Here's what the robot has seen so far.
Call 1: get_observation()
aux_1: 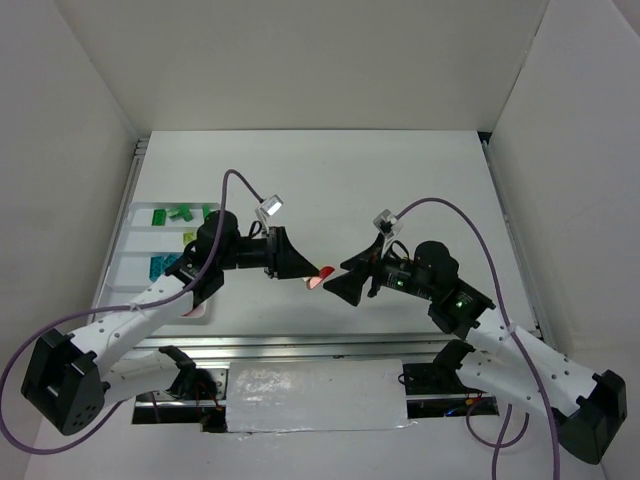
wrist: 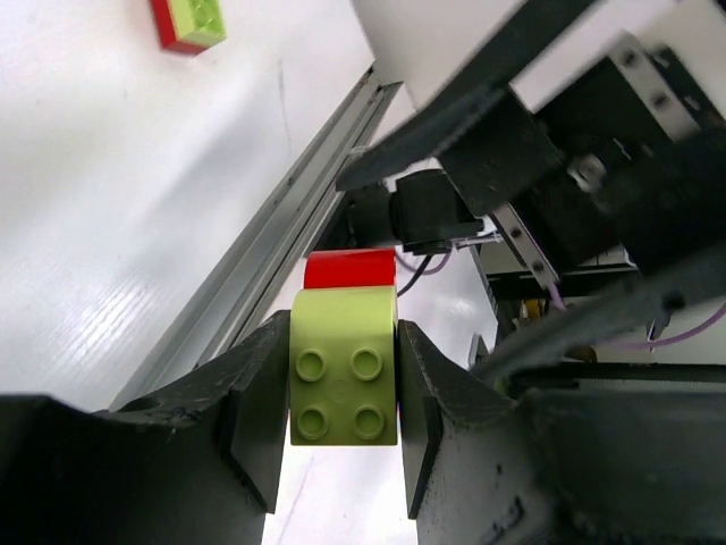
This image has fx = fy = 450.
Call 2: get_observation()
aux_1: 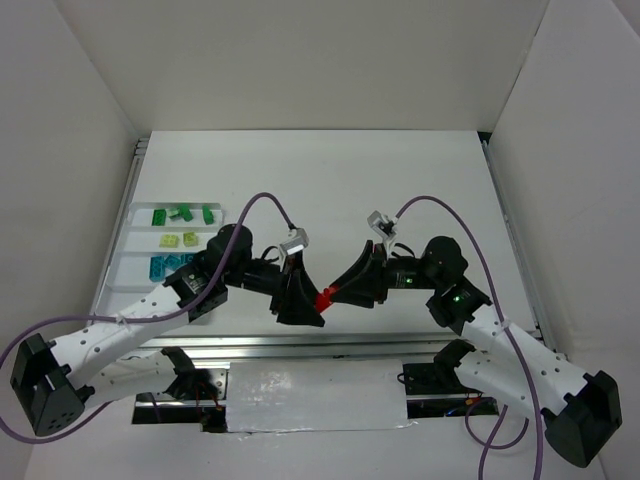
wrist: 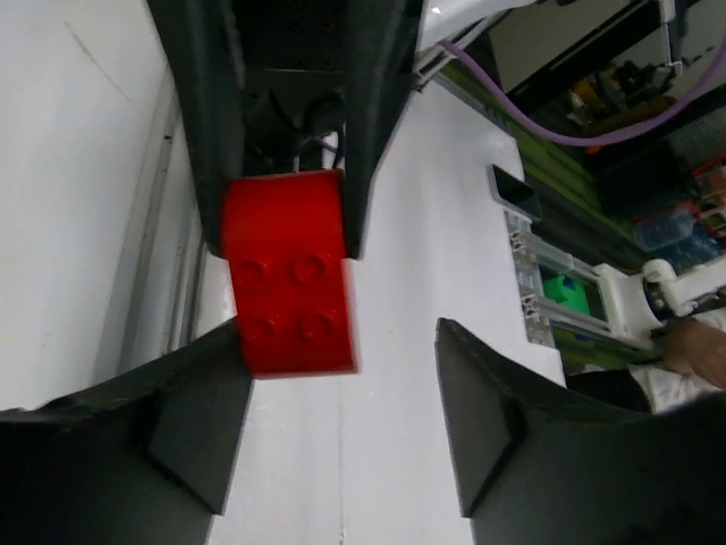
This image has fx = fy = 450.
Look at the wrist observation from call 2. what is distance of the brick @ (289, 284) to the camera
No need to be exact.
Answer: 0.12 m
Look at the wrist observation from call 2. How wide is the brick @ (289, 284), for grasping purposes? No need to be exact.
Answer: 0.03 m
